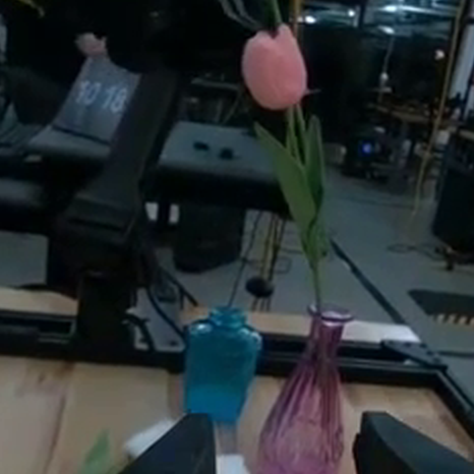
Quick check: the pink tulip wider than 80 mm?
No.
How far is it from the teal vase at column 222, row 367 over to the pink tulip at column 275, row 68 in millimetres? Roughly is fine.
Approximately 259 mm.
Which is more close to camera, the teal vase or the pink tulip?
The pink tulip.
